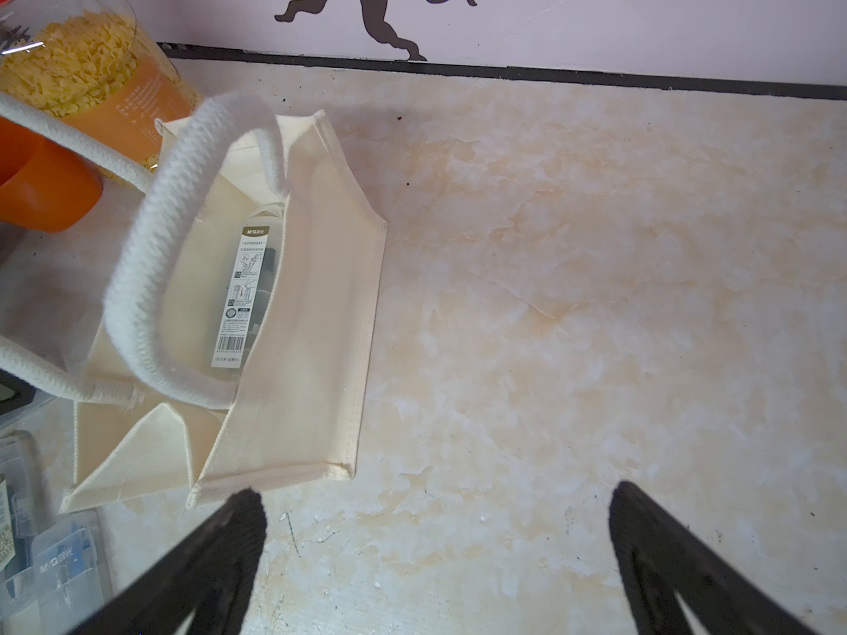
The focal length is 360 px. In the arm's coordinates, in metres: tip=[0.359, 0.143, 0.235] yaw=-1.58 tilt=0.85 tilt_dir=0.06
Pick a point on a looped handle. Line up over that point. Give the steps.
Looped handle: at (235, 113)
Going straight down, the gripper lands at: (462, 478)
Offset right in the image ≈ -0.064 m
Offset up in the image ≈ 0.107 m
Image right, in the arm's axes = (cos(yaw), sin(yaw)) = (cos(-1.58), sin(-1.58)) = (-0.009, -1.000)
Image up, in the arm's axes = (-sin(yaw), cos(yaw)) = (1.000, -0.009)
Move = offset right · image right + offset up · image up = -0.064 · (-0.009, -1.000) + 0.107 · (1.000, -0.009) = (0.108, 0.063) m
New position = tip + move = (0.359, 0.143) + (0.108, 0.063) = (0.467, 0.206) m
Distance to move = √(0.108² + 0.063²) = 0.125 m
Already lined up (within 0.02 m)? 0.125 ≥ 0.02, so no
